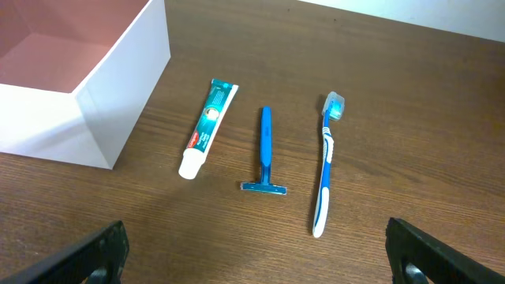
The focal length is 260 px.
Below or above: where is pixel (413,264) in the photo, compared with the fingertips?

Below.

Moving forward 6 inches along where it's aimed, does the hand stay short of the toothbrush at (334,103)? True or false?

True.

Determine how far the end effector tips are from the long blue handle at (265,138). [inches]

Approximately 7.0 inches.

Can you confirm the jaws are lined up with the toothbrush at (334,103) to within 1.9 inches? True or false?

False.

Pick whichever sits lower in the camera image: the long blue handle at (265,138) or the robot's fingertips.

The robot's fingertips.

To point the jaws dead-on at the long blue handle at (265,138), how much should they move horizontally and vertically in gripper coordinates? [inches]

Right: 0.6 inches, down: 1.5 inches.

